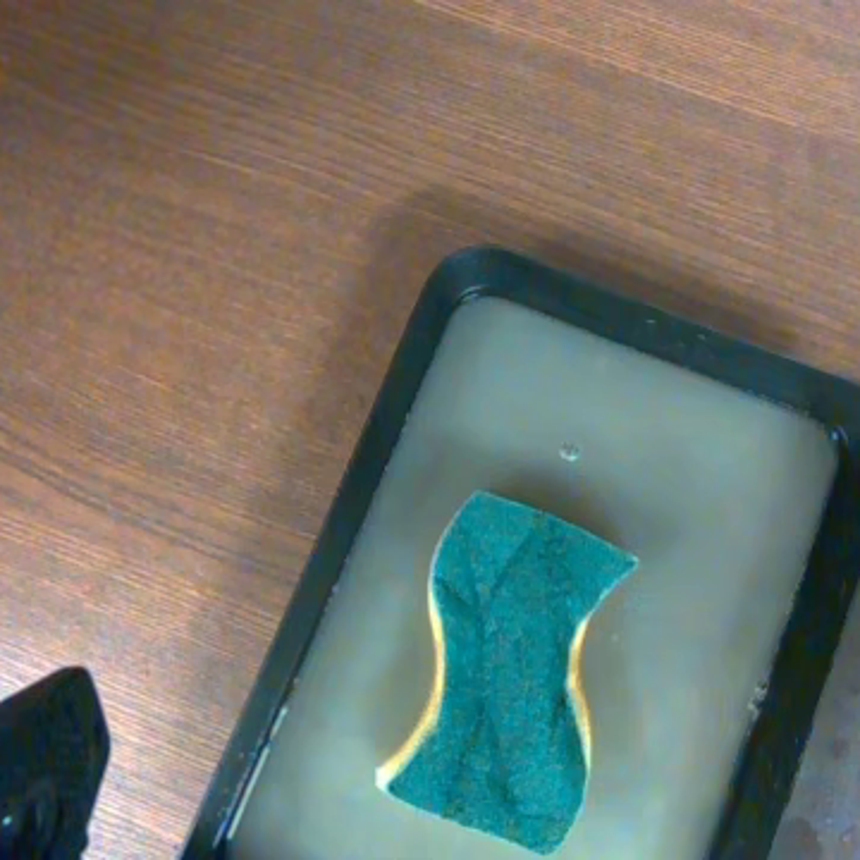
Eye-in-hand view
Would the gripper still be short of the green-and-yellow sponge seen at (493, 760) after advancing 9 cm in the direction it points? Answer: Yes
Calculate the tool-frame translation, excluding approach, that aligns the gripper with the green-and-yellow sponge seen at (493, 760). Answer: 0.1 cm to the right / 15.4 cm down
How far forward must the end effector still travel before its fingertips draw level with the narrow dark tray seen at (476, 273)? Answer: Approx. 24.3 cm
